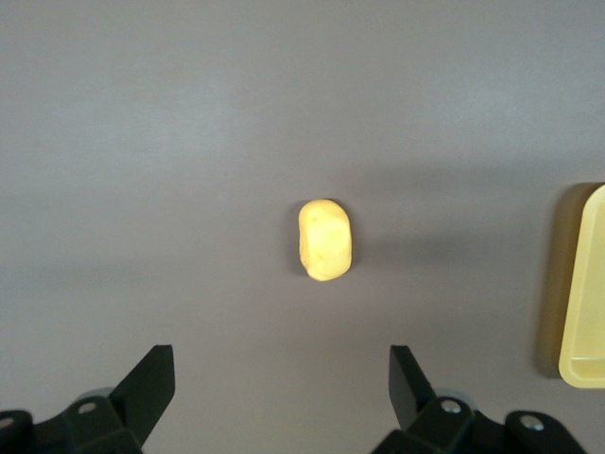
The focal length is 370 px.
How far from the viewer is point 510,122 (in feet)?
1.329

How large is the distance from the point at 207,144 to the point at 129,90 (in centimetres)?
10.2

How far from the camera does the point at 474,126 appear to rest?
40.7 centimetres

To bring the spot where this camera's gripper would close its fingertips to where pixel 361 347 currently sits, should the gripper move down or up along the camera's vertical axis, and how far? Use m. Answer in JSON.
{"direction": "down", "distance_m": 0.085}

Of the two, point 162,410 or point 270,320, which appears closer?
point 162,410

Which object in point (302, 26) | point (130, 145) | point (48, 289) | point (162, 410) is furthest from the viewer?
point (48, 289)

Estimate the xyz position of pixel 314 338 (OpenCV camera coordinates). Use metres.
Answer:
(0.011, 0.134, 0.459)

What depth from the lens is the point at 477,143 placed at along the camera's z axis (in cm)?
41.0

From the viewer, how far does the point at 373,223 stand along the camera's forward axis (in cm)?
43.0

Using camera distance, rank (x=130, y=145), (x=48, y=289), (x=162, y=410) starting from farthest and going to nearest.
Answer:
(x=48, y=289), (x=130, y=145), (x=162, y=410)

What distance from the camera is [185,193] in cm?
42.5

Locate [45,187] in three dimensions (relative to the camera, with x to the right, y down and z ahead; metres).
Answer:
(-0.305, -0.051, 0.426)

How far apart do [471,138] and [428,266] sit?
15.4 centimetres

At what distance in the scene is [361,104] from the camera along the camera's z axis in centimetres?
40.4

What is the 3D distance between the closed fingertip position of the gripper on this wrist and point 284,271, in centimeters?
27.9

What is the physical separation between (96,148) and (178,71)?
129 millimetres

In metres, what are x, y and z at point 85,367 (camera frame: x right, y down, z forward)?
(-0.286, 0.177, 0.472)

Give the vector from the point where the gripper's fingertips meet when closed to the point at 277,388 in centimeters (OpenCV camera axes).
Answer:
(-2.6, 14.2, 30.9)

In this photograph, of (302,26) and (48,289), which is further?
(48,289)

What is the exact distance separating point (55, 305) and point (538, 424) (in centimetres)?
52.2

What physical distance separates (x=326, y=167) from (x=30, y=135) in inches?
13.38

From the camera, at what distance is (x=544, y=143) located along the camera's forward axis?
40.9cm

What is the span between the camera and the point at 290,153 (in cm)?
41.5

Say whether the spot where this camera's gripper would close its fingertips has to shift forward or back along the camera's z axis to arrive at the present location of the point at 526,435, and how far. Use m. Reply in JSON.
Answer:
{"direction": "back", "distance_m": 0.073}

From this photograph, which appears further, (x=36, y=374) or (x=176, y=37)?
(x=36, y=374)

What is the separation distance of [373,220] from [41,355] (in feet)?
1.500

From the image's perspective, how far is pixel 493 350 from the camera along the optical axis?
18.08 inches
